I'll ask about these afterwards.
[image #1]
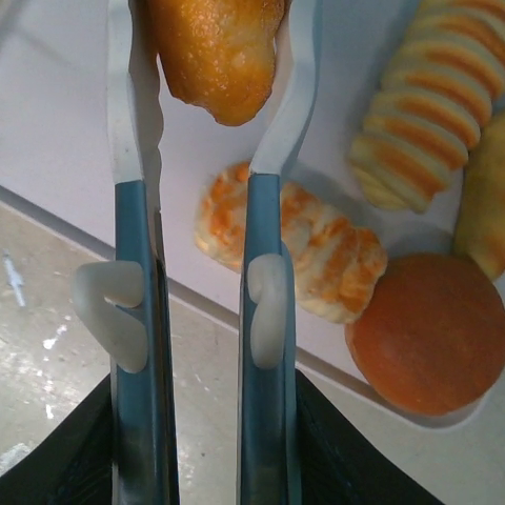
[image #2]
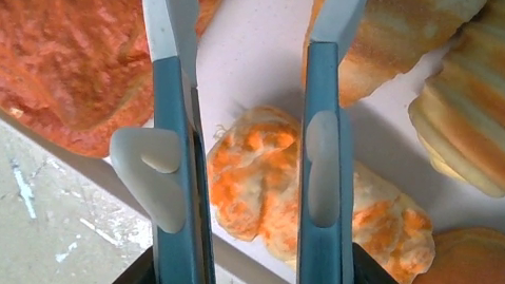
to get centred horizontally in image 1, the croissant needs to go left.
